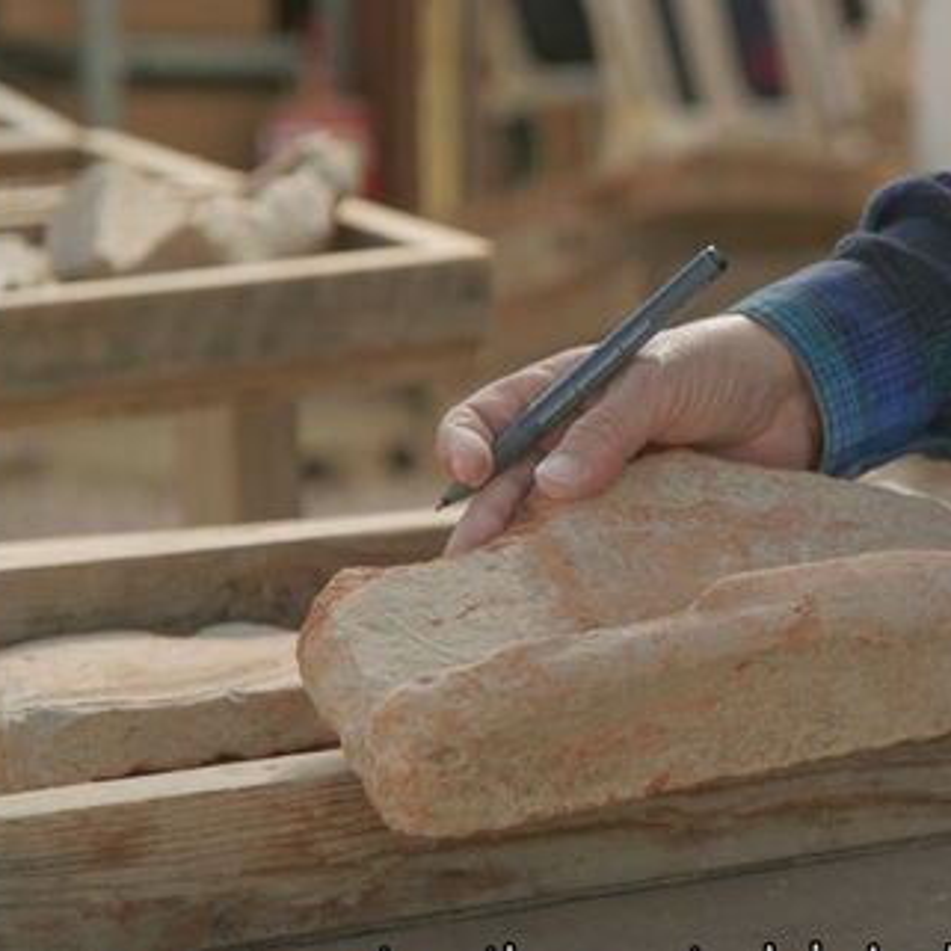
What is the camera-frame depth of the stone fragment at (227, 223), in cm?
298.2
